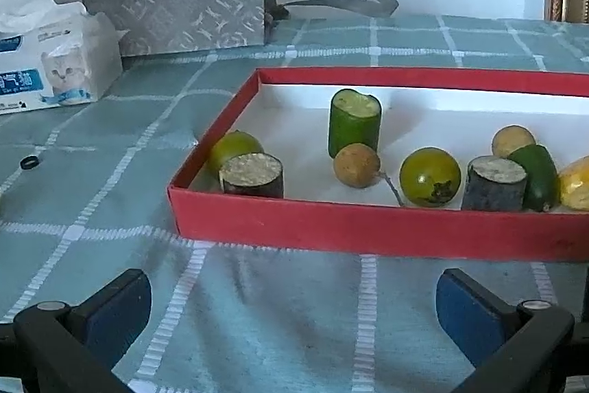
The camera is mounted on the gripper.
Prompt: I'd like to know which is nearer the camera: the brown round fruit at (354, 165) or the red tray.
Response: red tray

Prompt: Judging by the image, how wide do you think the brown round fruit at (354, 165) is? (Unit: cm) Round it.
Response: 3

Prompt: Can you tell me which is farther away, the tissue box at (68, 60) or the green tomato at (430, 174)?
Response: tissue box

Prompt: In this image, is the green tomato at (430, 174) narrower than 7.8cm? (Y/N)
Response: Y

